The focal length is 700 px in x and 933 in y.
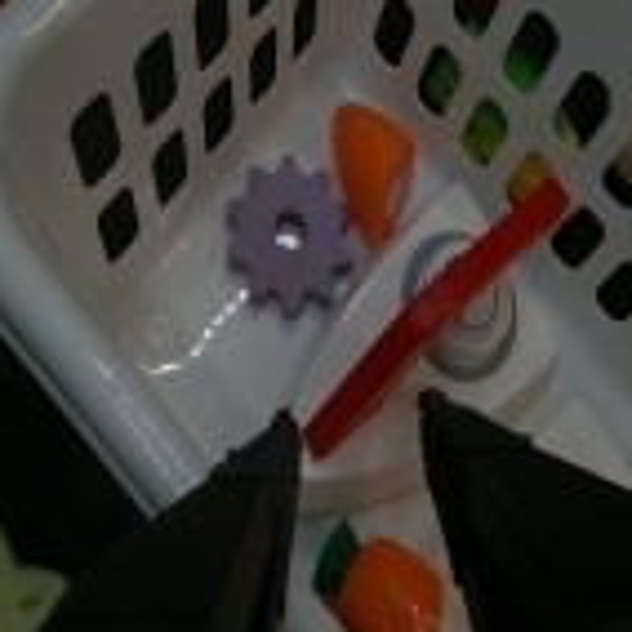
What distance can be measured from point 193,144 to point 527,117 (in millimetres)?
121

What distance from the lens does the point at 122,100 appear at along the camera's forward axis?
20.4cm

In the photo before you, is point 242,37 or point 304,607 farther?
point 242,37

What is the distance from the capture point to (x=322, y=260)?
268 mm

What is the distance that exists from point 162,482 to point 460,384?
0.134 m

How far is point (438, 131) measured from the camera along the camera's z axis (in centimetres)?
28.5

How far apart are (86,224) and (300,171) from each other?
90 millimetres

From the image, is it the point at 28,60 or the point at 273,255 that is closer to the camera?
the point at 28,60

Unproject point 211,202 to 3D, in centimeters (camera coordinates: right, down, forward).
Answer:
(-4.0, -3.3, 27.5)

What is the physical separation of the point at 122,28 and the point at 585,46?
146 mm

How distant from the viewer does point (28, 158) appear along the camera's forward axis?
178 millimetres

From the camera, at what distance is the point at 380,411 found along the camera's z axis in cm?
24.0

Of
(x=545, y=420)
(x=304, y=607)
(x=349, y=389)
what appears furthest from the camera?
(x=545, y=420)

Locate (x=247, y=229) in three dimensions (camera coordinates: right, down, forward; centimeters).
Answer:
(-2.6, -2.5, 26.8)

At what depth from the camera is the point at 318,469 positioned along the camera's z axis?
23.0 cm

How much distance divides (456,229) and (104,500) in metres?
0.147

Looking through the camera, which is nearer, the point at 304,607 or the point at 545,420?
the point at 304,607

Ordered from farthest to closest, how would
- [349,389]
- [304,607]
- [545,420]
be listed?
1. [545,420]
2. [349,389]
3. [304,607]

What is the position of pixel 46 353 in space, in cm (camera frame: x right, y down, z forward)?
(-5.7, 0.6, 15.0)

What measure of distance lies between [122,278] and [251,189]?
2.20 inches

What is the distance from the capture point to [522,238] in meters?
0.216

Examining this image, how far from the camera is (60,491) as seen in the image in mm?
239

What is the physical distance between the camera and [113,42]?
18.9 centimetres
